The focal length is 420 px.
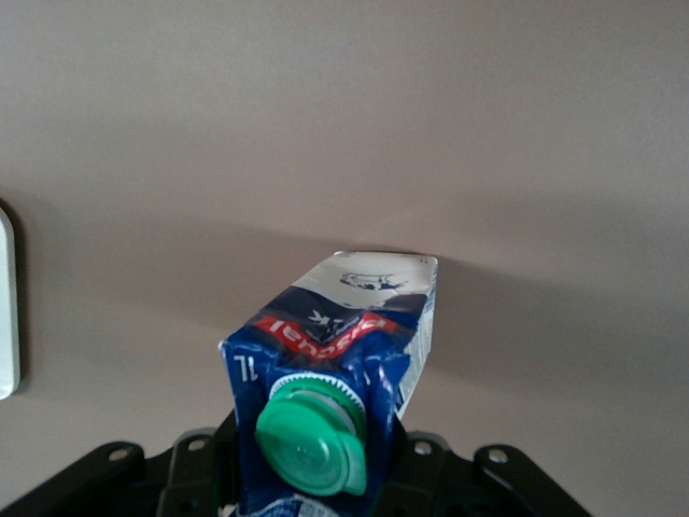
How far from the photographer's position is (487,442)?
348 millimetres

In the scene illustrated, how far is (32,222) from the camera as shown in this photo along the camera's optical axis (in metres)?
0.36

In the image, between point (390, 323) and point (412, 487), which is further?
point (390, 323)

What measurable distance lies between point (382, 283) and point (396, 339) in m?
0.11

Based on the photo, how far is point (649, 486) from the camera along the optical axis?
1.094 feet

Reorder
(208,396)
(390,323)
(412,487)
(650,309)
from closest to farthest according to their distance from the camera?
(412,487), (390,323), (650,309), (208,396)

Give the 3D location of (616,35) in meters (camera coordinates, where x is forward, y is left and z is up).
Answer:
(0.246, -0.161, 0.134)

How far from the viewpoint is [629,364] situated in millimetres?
306

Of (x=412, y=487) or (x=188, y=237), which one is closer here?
(x=412, y=487)

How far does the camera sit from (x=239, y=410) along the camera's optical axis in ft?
0.45

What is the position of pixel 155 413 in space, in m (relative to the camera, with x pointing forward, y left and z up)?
(0.408, 0.189, -0.151)

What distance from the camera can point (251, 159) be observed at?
31.1 cm

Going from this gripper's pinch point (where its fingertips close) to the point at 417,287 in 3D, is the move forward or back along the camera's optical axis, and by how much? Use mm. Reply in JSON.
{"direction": "forward", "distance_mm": 77}

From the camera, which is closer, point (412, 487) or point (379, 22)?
point (412, 487)

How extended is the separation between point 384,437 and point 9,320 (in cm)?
43.2

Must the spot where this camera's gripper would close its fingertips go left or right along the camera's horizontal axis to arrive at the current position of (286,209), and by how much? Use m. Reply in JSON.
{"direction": "left", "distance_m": 0.035}

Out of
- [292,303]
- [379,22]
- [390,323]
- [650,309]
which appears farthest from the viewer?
[650,309]

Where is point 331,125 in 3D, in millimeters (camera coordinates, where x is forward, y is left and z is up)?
(293, 11, 95)

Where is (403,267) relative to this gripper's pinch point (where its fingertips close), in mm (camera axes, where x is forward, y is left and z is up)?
(119, -49, 55)

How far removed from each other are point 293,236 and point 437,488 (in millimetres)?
241

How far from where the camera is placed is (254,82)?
11.56 inches

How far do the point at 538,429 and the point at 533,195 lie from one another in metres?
0.19

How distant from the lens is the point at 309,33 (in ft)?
0.91

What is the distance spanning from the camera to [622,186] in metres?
0.27

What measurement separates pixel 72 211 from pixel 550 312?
1.300 feet

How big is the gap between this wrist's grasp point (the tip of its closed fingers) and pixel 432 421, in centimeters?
22.0

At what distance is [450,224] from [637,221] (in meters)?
0.12
